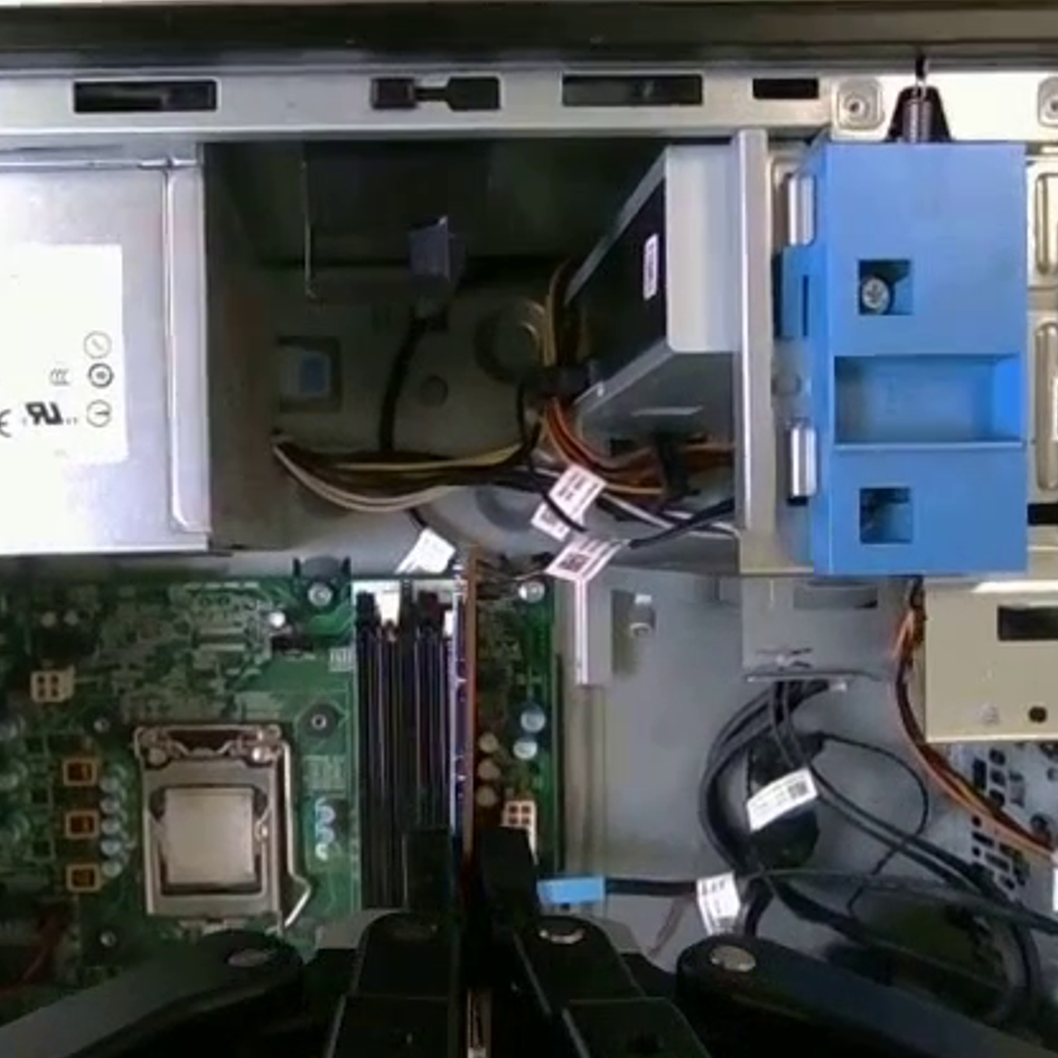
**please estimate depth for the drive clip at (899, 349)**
18.9 cm.

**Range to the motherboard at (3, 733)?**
33.8 cm.

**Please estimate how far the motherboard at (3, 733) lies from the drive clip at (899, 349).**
28.7 cm.

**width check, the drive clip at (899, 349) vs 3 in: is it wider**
No.

